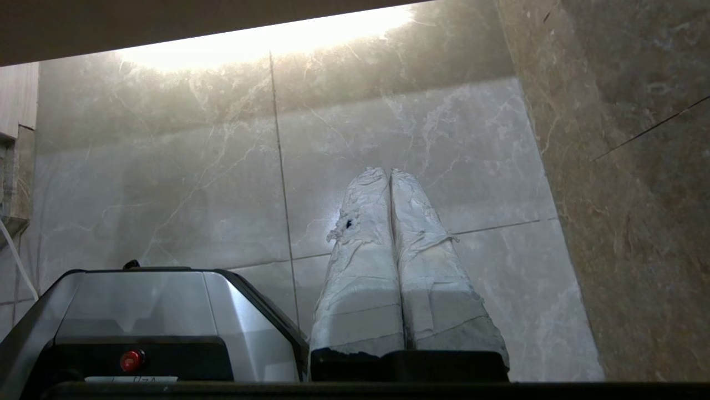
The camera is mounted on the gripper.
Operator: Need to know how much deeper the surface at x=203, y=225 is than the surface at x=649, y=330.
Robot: Roughly 220 millimetres.
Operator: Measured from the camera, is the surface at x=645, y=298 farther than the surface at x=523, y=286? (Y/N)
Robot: N
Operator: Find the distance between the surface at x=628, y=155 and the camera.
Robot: 532 millimetres.
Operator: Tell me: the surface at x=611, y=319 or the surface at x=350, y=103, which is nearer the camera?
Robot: Pretty sure it's the surface at x=611, y=319.
